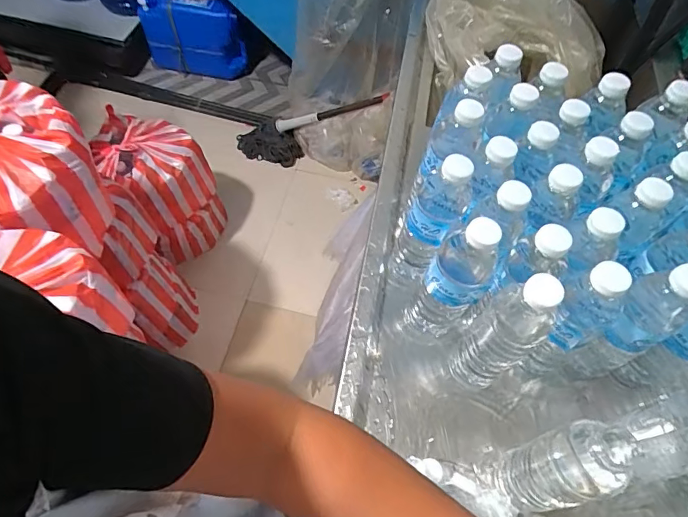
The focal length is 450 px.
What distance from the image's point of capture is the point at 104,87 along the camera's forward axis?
6.779ft

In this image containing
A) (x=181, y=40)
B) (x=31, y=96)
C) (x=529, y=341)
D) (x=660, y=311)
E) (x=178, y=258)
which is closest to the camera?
(x=660, y=311)

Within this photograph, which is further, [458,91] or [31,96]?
[31,96]

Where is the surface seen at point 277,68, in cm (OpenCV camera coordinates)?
(-31.8, -90.6, 216.8)

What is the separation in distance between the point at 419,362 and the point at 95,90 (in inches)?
85.72

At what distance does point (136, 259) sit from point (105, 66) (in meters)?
1.40

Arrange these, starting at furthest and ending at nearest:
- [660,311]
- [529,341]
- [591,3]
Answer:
[591,3]
[529,341]
[660,311]

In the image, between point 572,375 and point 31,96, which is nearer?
point 572,375

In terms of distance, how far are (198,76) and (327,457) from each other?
224.1 cm

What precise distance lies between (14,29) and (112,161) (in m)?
1.44

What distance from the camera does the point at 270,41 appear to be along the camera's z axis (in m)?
2.04

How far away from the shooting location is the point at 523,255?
47.9 cm

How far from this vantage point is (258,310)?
5.174 feet

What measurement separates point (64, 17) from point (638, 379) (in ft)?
8.95

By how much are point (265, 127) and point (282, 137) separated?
83 mm

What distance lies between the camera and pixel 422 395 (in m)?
0.54

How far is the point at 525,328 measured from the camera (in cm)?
50.7

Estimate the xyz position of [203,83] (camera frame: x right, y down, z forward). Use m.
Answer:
(-0.664, -0.829, 2.156)

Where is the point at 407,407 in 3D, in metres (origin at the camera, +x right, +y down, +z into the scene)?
(0.075, 0.177, 0.540)

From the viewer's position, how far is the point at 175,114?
6.739 feet

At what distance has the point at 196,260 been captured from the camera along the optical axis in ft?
5.12

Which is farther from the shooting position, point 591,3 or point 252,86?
point 252,86

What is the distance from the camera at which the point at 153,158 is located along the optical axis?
1.31m
